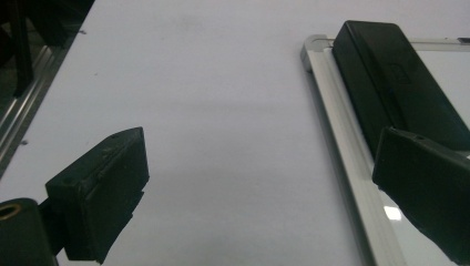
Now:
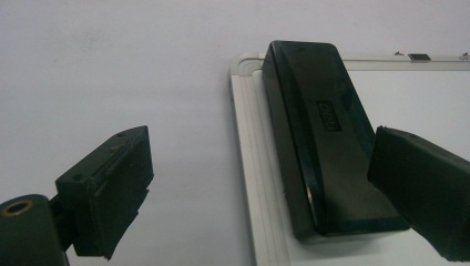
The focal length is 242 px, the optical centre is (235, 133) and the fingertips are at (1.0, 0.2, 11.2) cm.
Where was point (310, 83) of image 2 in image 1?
[382, 50]
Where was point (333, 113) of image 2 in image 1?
[403, 72]
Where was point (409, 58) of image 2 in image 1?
[459, 41]
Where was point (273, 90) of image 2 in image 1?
[349, 56]
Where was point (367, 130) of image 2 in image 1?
[433, 85]
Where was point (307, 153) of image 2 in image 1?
[387, 98]
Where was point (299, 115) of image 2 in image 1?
[376, 72]
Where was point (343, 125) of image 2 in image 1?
[412, 80]
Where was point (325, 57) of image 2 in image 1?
[390, 33]
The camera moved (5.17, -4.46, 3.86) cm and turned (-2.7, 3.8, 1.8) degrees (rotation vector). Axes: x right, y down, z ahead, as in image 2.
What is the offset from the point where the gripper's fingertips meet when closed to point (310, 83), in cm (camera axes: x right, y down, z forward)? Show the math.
Same point in image 1: (382, 50)
Lens distortion: small
With the camera's turn undone = (382, 50) rotated by (2.7, -3.8, -1.8) degrees = (360, 36)
Disparity in x = 360 − 310 = 50 px
Pixels from centre = 360 − 235 = 125 px
Depth = (focal length × move right − pixels from centre × move ahead) ÷ disparity = (242 × 5.17 − 125 × 3.86) ÷ 50 = (1251.14 − 482.5) ÷ 50 = 768.64 ÷ 50 = 15.4 cm
Right of the camera = (x − centre x) × depth ÷ focal length = (310 − 235) × 15.4 ÷ 242 = 4.8 cm
Down from the camera = (y − centre y) × depth ÷ focal length = (83 − 133) × 15.4 ÷ 242 = -3.2 cm
From the fingertips = (right, down, depth) − fingertips = (4.8, -3.2, 15.4) − (1.0, 0.2, 11.2) = (3.8, -3.4, 4.2) cm
Between the fingers? no
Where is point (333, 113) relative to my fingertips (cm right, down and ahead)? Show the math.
Same point in image 1: (403, 72)
Lens distortion: small
With the camera's turn undone = (403, 72) rotated by (2.7, -3.8, -1.8) degrees = (380, 58)
Disparity in y = 58 − 113 = -55 px
Pixels from centre = 58 − 133 = -75 px
Depth = (focal length × move down − pixels from centre × move ahead) ÷ disparity = (242 × (-4.46) − (-75) × 3.86) ÷ (-55) = (-1079.32 − (-289.5)) ÷ (-55) = -789.82 ÷ (-55) = 14.4 cm
Right of the camera = (x − centre x) × depth ÷ focal length = (333 − 235) × 14.4 ÷ 242 = 5.8 cm
Down from the camera = (y − centre y) × depth ÷ focal length = (113 − 133) × 14.4 ÷ 242 = -1.2 cm
From the fingertips = (right, down, depth) − fingertips = (5.8, -1.2, 14.4) − (1.0, 0.2, 11.2) = (4.8, -1.4, 3.2) cm
Between the fingers? no
